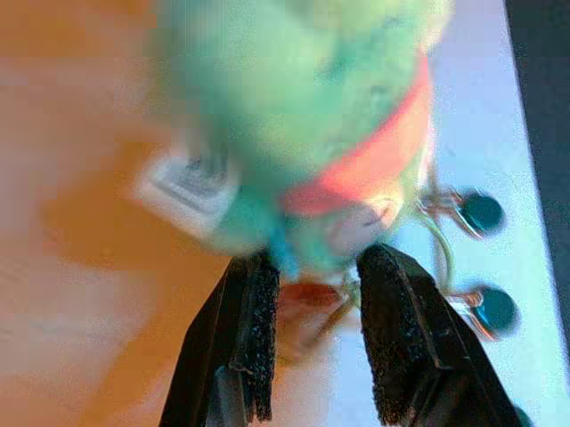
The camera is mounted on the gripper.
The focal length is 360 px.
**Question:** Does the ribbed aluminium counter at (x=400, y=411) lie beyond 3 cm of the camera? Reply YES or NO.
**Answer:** Not visible.

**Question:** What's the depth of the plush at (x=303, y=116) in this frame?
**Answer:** Around 6.8 cm.

